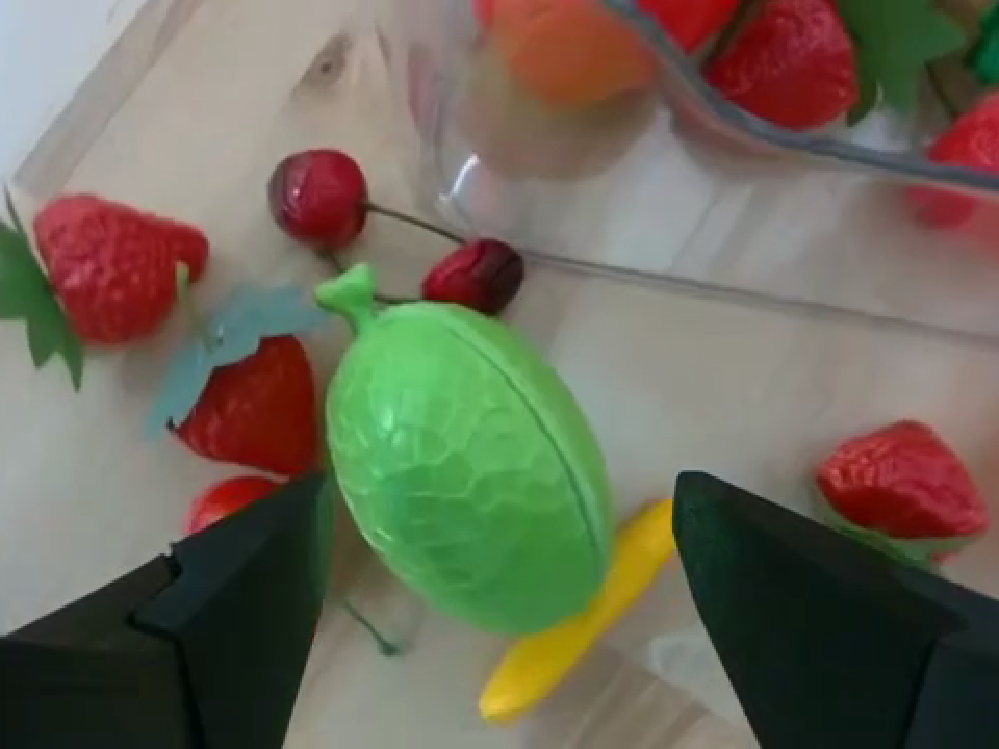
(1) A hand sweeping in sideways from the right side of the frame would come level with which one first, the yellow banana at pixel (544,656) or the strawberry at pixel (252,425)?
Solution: the yellow banana
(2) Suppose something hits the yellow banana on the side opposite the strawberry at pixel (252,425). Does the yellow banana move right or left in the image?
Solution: left
